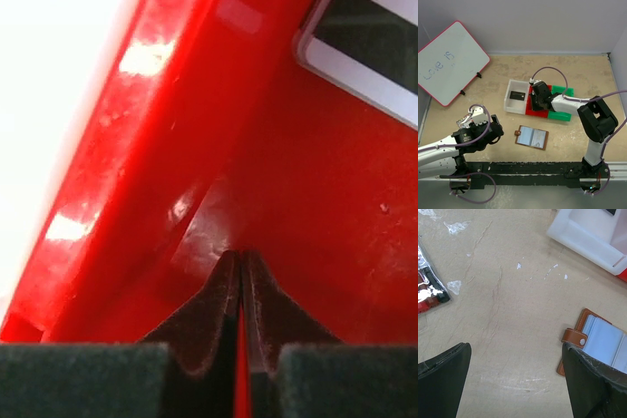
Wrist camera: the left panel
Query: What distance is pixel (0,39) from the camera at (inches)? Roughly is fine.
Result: about 6 in
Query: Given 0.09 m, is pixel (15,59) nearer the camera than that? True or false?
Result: false
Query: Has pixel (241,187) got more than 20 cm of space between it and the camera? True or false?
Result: false
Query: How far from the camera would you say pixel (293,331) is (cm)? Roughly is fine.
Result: about 8 cm
